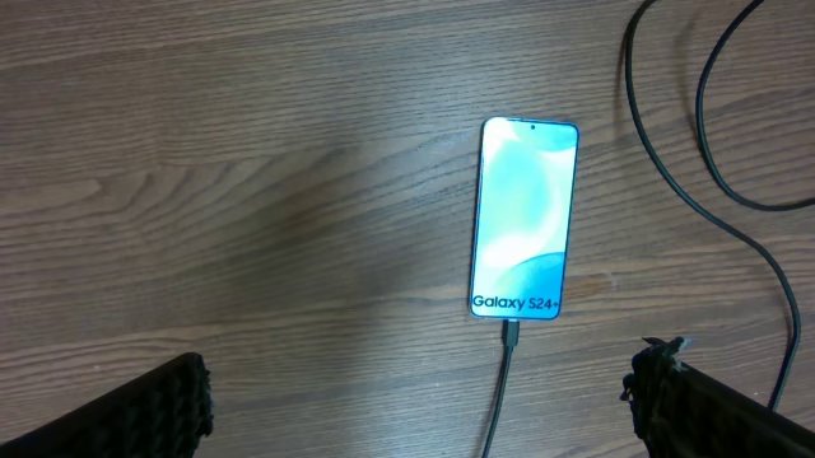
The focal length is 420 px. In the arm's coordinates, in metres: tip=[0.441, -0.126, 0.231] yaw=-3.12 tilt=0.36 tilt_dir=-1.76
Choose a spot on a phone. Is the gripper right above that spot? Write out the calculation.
Phone: pixel (527, 146)
Where the gripper would land: (383, 242)
Offset right in the picture ≈ 0.110 m
Offset up in the picture ≈ 0.077 m
Picture right, in the arm's axes = (cos(yaw), sin(yaw)) = (cos(-3.12), sin(-3.12)) = (-1.000, -0.022)
Picture up, in the arm's axes = (-sin(yaw), cos(yaw)) = (0.022, -1.000)
Move = offset right × picture right + offset up × picture up = 0.110 × (-1.000, -0.022) + 0.077 × (0.022, -1.000) = (-0.108, -0.079) m
Target = tip + move = (0.441, -0.126) + (-0.108, -0.079) = (0.333, -0.205) m
Distance to move = √((-0.108)² + (-0.079)²) = 0.134 m
Lined up (within 0.02 m)? 0.134 ≥ 0.02, so no
